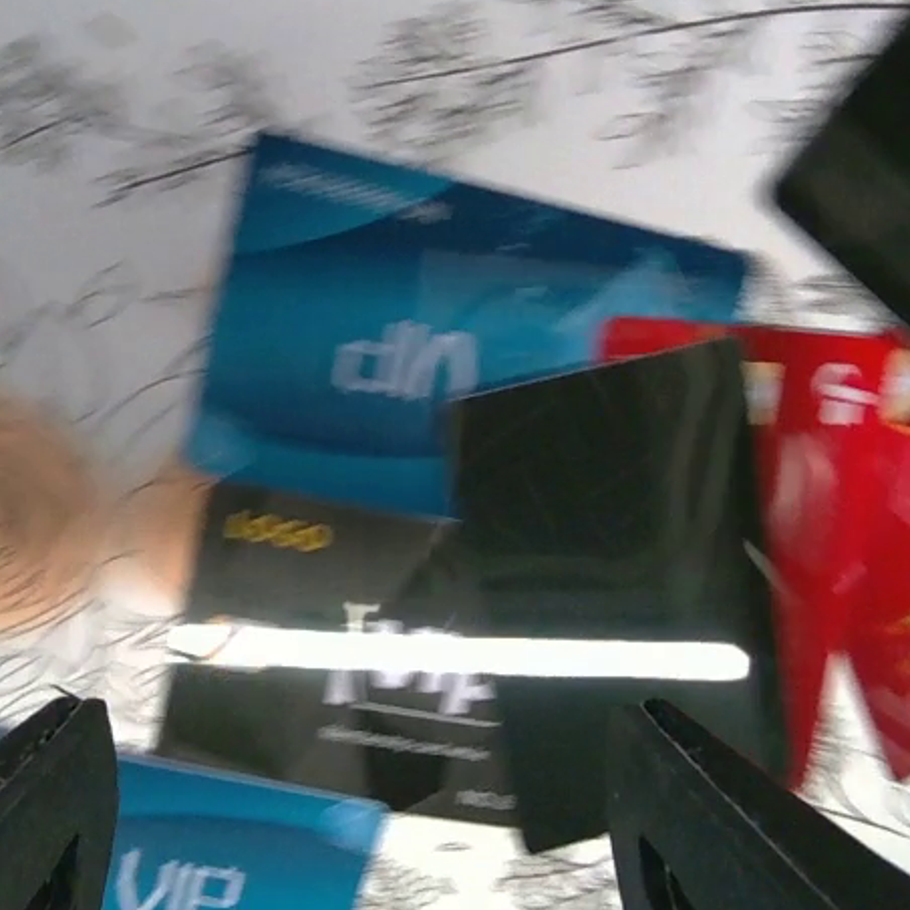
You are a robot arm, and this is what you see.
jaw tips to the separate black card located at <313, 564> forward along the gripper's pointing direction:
4.9 centimeters
